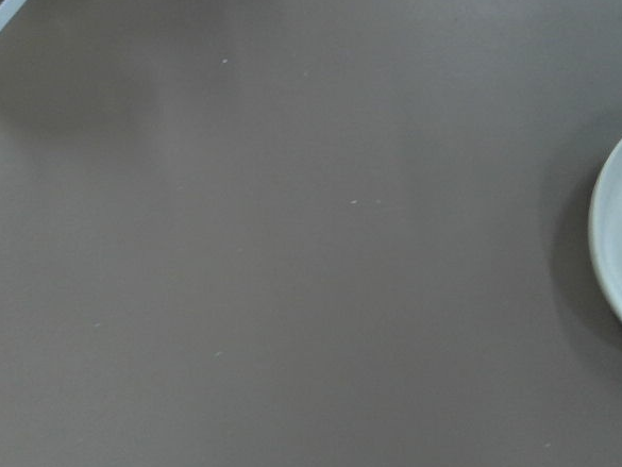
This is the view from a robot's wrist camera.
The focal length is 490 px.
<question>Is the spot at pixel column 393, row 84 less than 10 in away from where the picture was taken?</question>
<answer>No</answer>
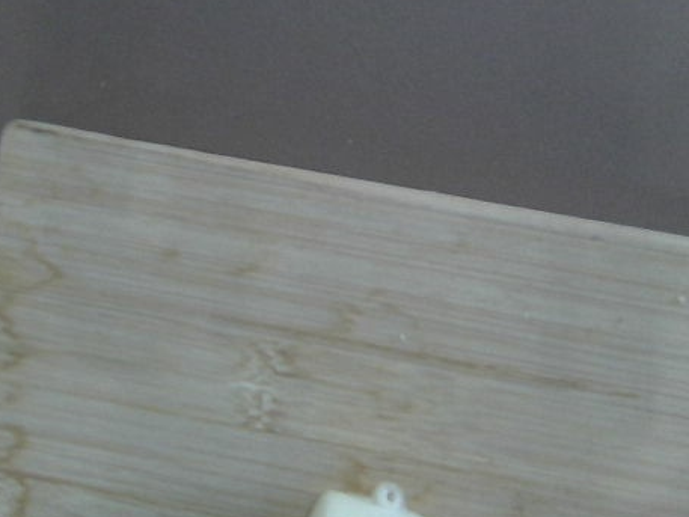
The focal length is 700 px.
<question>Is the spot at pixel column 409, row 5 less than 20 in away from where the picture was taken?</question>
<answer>Yes</answer>
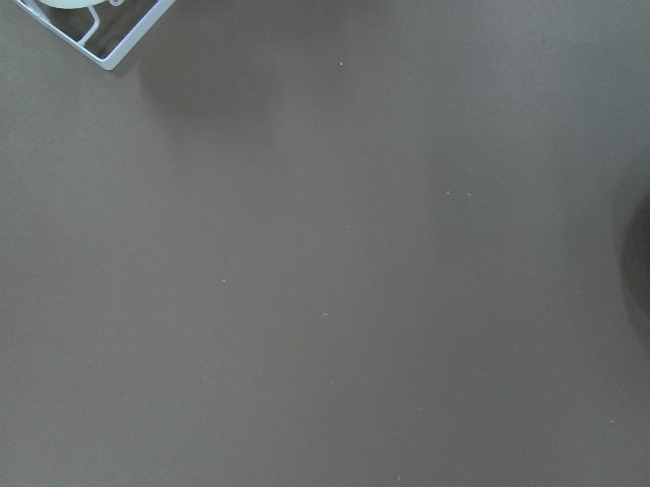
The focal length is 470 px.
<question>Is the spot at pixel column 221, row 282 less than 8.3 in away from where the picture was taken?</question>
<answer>No</answer>
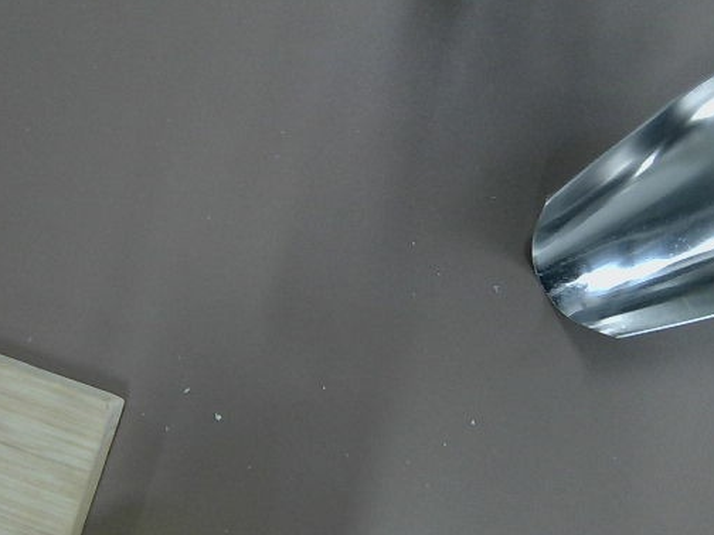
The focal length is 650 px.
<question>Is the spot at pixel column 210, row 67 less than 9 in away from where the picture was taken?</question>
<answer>No</answer>
